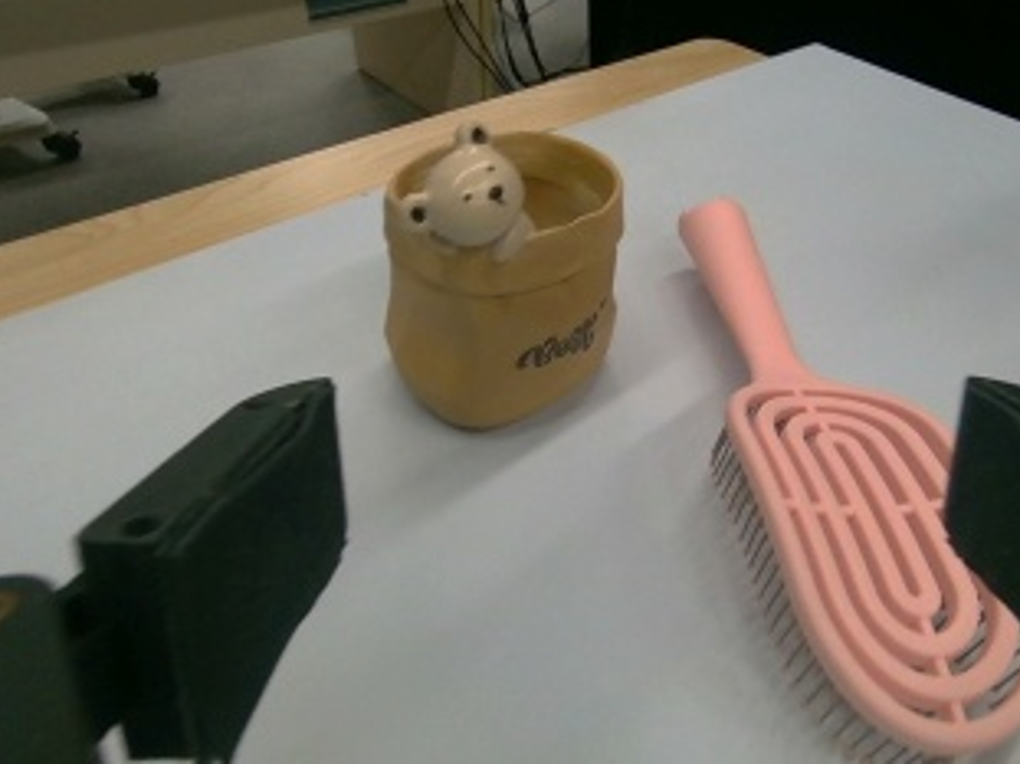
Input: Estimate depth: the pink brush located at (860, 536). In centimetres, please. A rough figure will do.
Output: 19 cm, roughly.
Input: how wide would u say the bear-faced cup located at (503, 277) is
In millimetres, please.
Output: Around 74 mm, I'd say.
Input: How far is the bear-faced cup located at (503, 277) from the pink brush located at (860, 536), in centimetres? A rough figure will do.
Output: Best guess: 12 cm.
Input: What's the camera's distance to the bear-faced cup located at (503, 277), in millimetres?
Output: 211 mm.
